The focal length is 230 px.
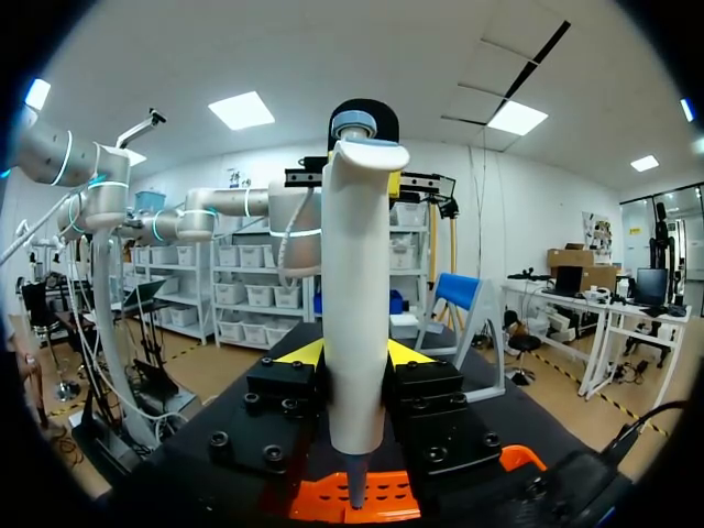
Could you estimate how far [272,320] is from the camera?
2.45 meters

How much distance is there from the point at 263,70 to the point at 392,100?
1286mm

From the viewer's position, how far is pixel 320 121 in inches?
92.43

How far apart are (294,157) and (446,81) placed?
2.09 m

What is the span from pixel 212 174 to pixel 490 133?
3931 mm

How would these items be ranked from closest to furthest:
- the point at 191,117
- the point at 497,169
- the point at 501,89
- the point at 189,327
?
1. the point at 501,89
2. the point at 191,117
3. the point at 189,327
4. the point at 497,169

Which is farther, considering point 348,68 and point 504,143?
point 504,143

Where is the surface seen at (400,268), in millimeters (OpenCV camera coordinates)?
(423, 108, 2199)

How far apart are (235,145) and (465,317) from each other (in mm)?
3860

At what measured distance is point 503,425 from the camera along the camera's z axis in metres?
0.27

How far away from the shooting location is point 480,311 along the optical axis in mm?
388

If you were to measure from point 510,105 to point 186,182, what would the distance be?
14.890 feet

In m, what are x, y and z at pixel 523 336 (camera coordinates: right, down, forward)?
(1.501, 0.708, 1.614)

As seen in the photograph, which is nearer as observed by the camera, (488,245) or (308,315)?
(308,315)

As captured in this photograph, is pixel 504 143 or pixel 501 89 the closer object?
pixel 501 89

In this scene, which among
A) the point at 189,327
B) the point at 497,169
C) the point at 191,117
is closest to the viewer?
the point at 191,117

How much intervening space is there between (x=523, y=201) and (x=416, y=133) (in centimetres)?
182.4

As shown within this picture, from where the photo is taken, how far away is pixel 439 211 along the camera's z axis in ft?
8.42

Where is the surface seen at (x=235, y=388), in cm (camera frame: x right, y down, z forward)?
(-28.4, 30.9, 42.8)

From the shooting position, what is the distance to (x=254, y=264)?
7.473ft

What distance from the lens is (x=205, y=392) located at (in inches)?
52.35

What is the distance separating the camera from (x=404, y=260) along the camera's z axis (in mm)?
2181

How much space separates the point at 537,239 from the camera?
264.1 centimetres
